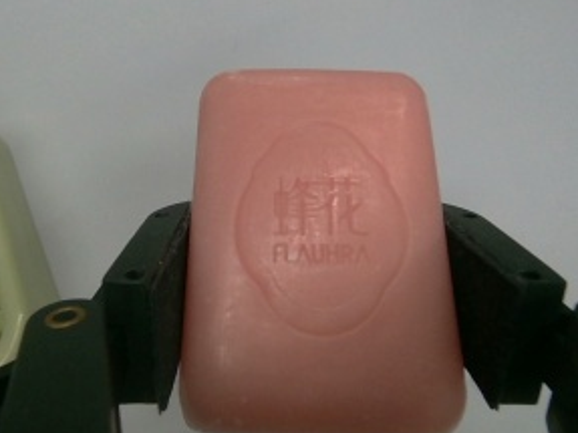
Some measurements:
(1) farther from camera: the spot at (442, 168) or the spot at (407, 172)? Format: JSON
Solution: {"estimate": "spot at (442, 168)"}
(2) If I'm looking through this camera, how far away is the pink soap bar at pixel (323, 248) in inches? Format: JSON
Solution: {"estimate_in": 3.2}
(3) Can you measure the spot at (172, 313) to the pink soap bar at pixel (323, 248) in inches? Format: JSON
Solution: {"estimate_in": 1.2}
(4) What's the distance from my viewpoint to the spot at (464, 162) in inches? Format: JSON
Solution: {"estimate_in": 8.2}
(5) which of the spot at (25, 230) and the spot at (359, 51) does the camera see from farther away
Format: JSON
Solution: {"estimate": "spot at (359, 51)"}
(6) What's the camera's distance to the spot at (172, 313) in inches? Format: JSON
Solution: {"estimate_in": 3.0}
